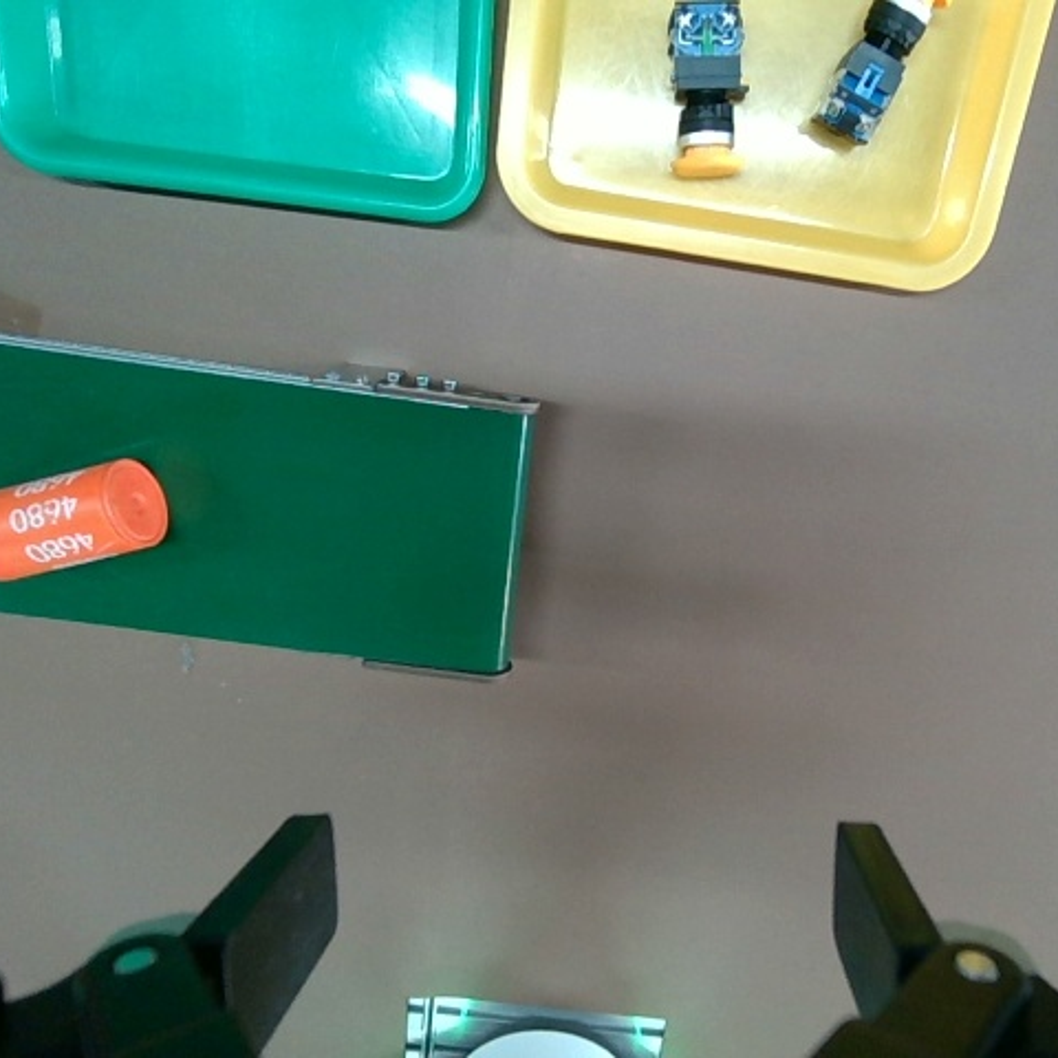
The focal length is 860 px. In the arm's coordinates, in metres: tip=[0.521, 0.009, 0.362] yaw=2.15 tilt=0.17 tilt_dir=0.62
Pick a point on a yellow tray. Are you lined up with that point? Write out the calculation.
Yellow tray: pixel (895, 210)
Going straight down, the gripper lands at: (620, 462)
Offset right in the image ≈ 0.157 m
Offset up in the image ≈ 0.141 m
Image right, in the arm's axes = (cos(yaw), sin(yaw)) = (cos(2.15), sin(2.15)) = (-0.547, 0.837)
Image up, in the arm's axes = (-sin(yaw), cos(yaw)) = (-0.837, -0.547)
Move = offset right * image right + offset up * image up = 0.157 * (-0.547, 0.837) + 0.141 * (-0.837, -0.547) = (-0.204, 0.054) m
Target = tip + move = (0.521, 0.009) + (-0.204, 0.054) = (0.317, 0.063) m
Length of the move = sqrt((-0.204)^2 + 0.054^2) = 0.211 m
Lined up (within 0.02 m)? 0.211 >= 0.02, so no
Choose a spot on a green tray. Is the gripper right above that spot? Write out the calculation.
Green tray: pixel (347, 104)
Going straight down, the gripper lands at: (620, 462)
Offset right in the image ≈ -0.142 m
Offset up in the image ≈ 0.198 m
Image right, in the arm's axes = (cos(yaw), sin(yaw)) = (cos(2.15), sin(2.15)) = (-0.547, 0.837)
Image up, in the arm's axes = (-sin(yaw), cos(yaw)) = (-0.837, -0.547)
Move = offset right * image right + offset up * image up = -0.142 * (-0.547, 0.837) + 0.198 * (-0.837, -0.547) = (-0.088, -0.227) m
Target = tip + move = (0.521, 0.009) + (-0.088, -0.227) = (0.433, -0.218) m
Length of the move = sqrt((-0.088)^2 + (-0.227)^2) = 0.243 m
Lined up (within 0.02 m)? 0.243 >= 0.02, so no
